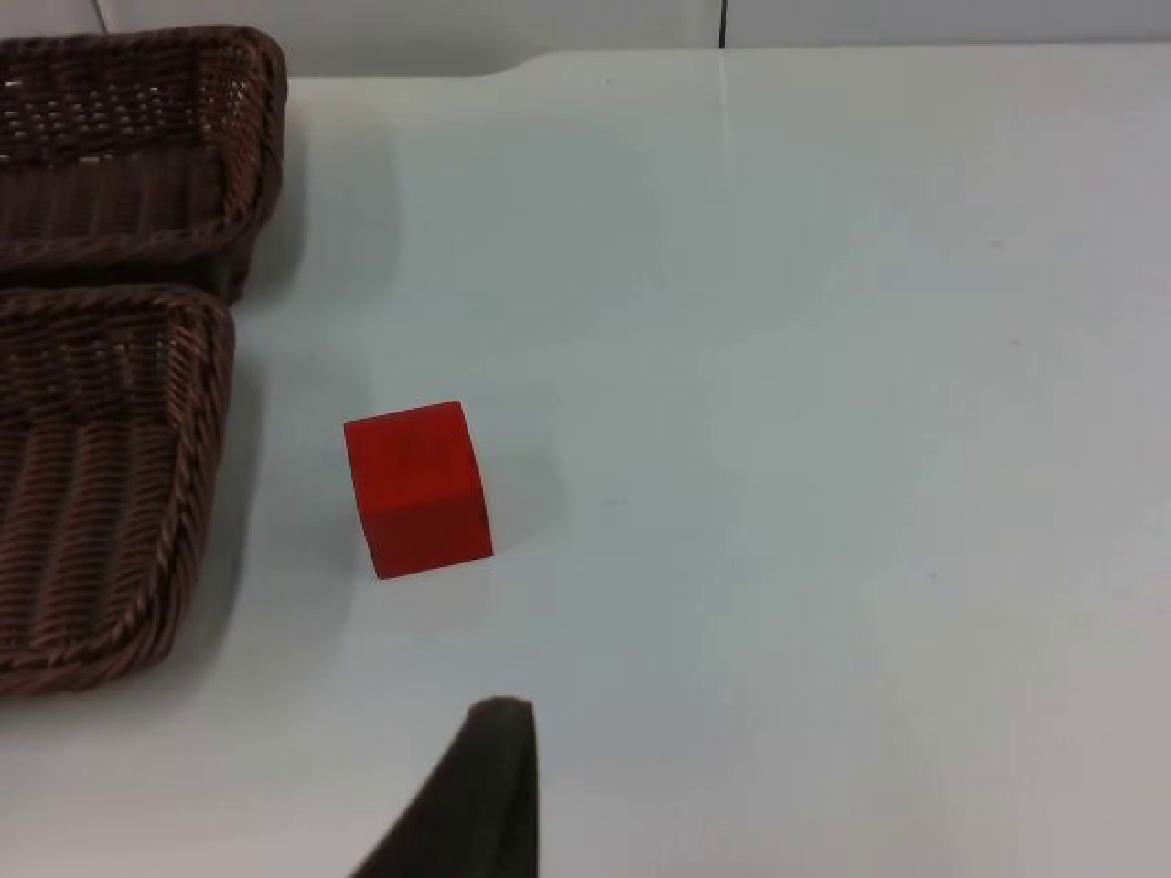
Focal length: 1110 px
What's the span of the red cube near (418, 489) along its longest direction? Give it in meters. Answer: 0.068
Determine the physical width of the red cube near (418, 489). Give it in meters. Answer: 0.048
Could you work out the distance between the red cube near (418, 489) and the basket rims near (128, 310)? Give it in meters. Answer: 0.158
